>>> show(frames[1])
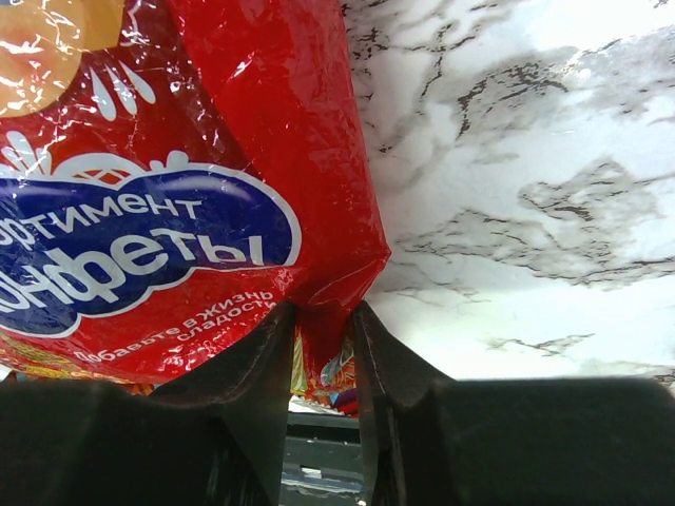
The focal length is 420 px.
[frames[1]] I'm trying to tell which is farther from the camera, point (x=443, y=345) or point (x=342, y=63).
point (x=443, y=345)
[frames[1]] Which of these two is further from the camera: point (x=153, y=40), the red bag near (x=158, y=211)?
the red bag near (x=158, y=211)
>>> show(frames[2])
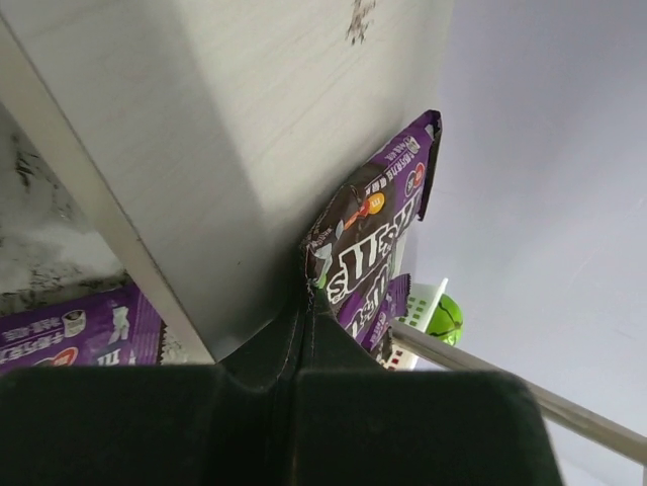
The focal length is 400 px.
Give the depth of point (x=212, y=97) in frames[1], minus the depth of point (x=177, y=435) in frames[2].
2.2 inches
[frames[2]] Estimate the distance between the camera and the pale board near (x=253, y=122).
3.5 inches
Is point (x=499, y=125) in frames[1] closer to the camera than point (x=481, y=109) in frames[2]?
yes
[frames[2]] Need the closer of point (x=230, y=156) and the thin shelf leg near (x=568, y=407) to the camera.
point (x=230, y=156)
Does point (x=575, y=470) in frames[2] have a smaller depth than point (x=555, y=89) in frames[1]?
no
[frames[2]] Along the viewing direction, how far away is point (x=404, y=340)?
16.5 inches
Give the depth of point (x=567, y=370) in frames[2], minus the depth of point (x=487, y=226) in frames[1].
17.8 inches
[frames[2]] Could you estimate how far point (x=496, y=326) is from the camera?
23.5 inches
